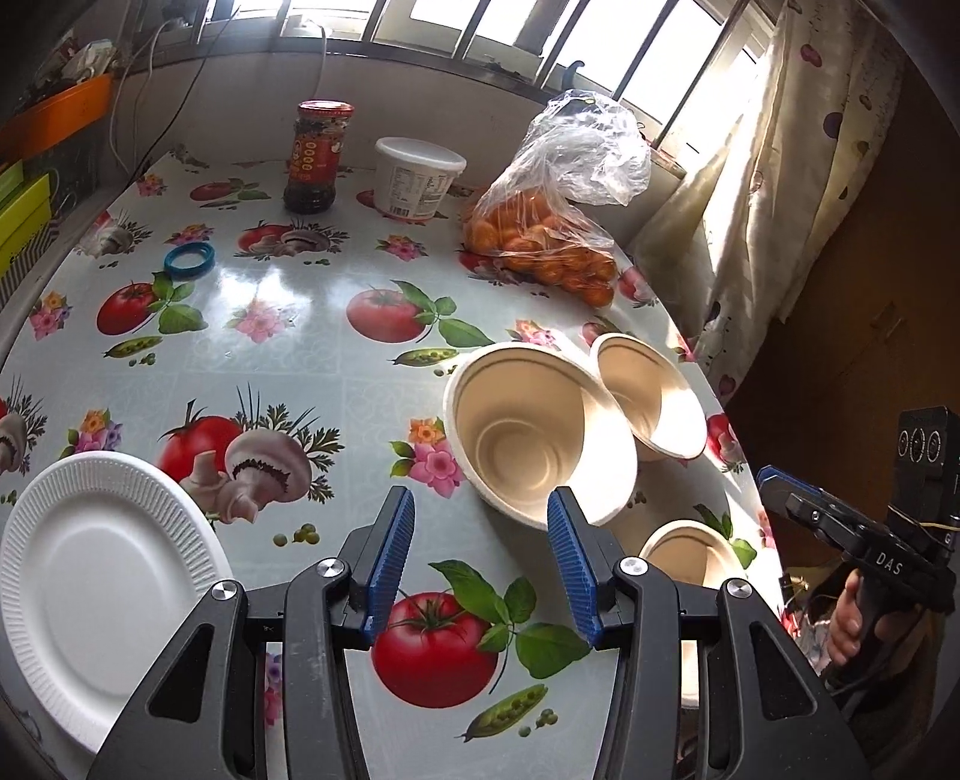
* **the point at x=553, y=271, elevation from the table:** 22 mm
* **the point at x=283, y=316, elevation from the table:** 0 mm
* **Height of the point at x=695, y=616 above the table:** 149 mm
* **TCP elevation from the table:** 87 mm
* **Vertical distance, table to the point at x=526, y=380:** 35 mm
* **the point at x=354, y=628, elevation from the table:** 121 mm
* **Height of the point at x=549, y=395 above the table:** 31 mm
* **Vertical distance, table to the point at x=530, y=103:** 190 mm
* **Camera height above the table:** 204 mm
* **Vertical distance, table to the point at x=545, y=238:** 51 mm
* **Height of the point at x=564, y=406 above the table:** 29 mm
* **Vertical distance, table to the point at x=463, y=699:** 0 mm
